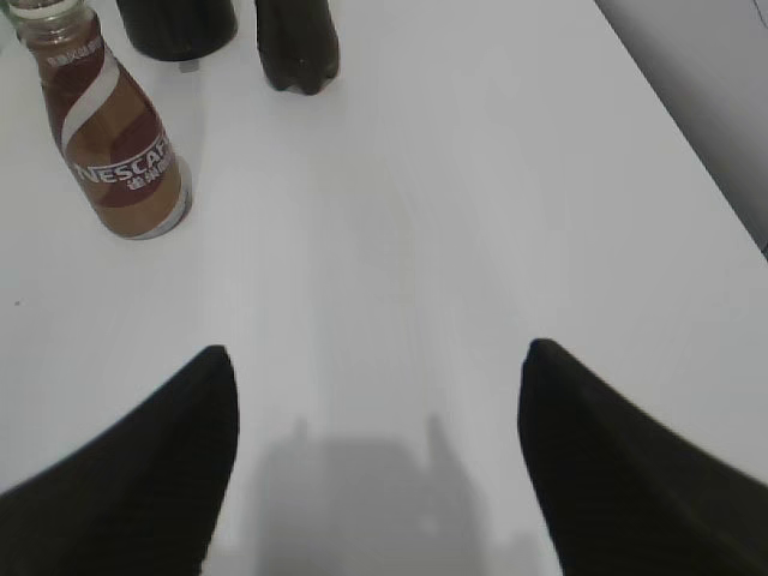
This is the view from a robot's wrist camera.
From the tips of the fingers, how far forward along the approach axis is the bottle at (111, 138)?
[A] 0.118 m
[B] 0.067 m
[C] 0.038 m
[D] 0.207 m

D

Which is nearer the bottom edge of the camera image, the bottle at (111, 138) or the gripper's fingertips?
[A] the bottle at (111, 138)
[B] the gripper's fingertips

B

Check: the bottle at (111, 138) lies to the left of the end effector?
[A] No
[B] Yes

B

